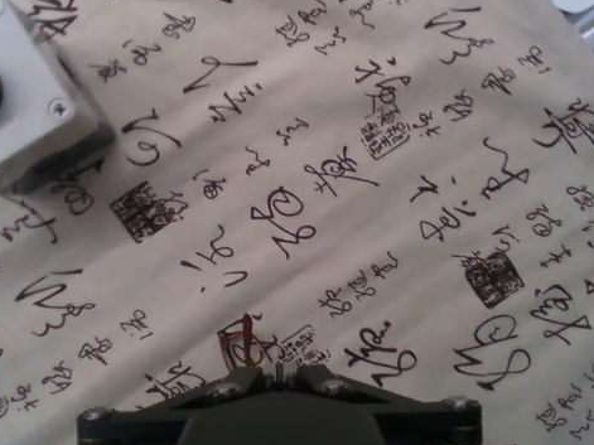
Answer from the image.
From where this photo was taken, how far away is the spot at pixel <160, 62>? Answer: It's roughly 36.1 cm from the lens.
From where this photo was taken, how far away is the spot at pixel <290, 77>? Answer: It's roughly 36.7 cm from the lens.
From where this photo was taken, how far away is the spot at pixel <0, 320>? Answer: It's roughly 35.6 cm from the lens.
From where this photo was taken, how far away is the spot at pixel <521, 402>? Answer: It's roughly 38.2 cm from the lens.
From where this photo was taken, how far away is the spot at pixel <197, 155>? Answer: It's roughly 36.4 cm from the lens.
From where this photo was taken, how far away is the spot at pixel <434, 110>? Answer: It's roughly 37.6 cm from the lens.
